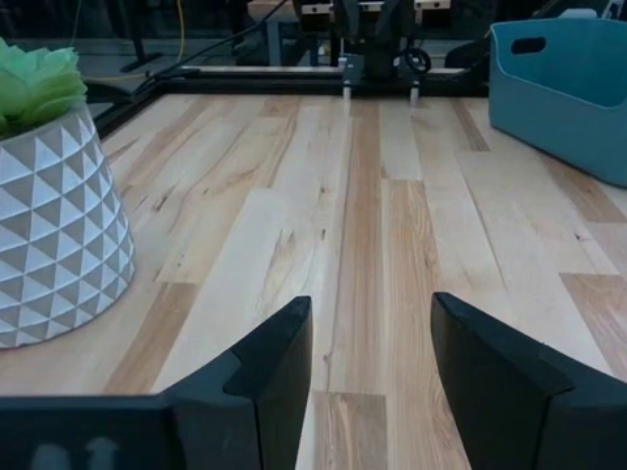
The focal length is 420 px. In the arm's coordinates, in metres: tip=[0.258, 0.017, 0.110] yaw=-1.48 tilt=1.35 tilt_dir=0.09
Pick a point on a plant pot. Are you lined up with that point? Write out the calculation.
Plant pot: pixel (22, 250)
Where the gripper would land if it went straight down: below the image
Offset right in the image ≈ -0.182 m
Offset up in the image ≈ 0.111 m
Image right, in the arm's axes = (cos(yaw), sin(yaw)) = (cos(-1.48), sin(-1.48)) = (0.091, -0.996)
Image up, in the arm's axes = (-sin(yaw), cos(yaw)) = (0.996, 0.091)
Move = offset right × image right + offset up × image up = -0.182 × (0.091, -0.996) + 0.111 × (0.996, 0.091) = (0.094, 0.191) m
Target = tip + move = (0.258, 0.017) + (0.094, 0.191) = (0.352, 0.208) m
Distance to move = √(0.094² + 0.191²) = 0.213 m
Lined up (within 0.02 m)? 0.213 ≥ 0.02, so no
